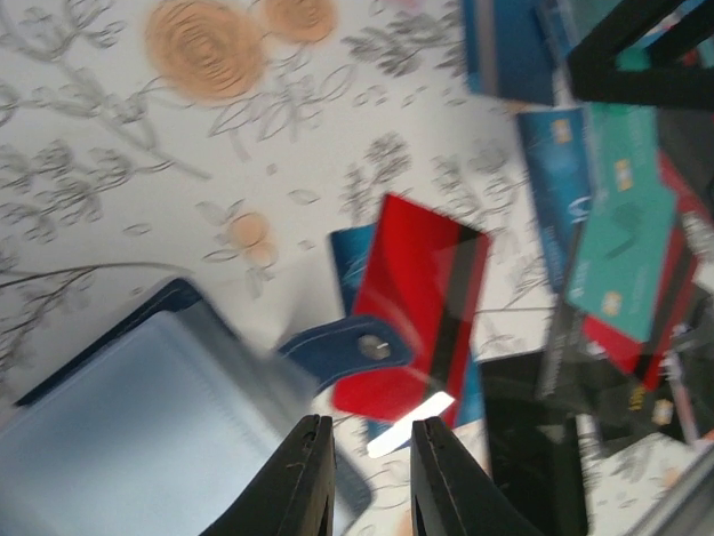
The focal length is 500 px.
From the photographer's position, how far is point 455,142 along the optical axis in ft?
0.69

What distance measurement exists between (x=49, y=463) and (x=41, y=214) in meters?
0.07

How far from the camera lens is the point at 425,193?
20.2 centimetres

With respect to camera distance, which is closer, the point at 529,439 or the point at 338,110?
the point at 338,110

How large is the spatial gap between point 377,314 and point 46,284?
10.9 centimetres

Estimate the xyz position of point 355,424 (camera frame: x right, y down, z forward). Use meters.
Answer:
(0.000, 0.057, 0.182)

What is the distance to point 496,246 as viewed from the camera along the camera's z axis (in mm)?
214

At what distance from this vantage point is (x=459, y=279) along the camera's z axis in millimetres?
204

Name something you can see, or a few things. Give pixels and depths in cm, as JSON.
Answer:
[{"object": "red card", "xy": [416, 313], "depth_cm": 19.5}, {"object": "black card", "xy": [524, 426], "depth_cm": 21.1}]

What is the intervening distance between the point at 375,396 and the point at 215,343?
6.3 cm

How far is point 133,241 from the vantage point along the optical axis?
0.518ft

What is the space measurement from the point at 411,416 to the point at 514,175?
0.12m

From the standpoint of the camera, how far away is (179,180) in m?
0.17

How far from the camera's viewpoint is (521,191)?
22.2cm

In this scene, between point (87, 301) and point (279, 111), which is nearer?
point (87, 301)

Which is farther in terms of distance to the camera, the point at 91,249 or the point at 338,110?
the point at 338,110

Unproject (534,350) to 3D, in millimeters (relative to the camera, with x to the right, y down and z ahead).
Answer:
(78, 36, 217)

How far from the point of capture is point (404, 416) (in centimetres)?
19.0
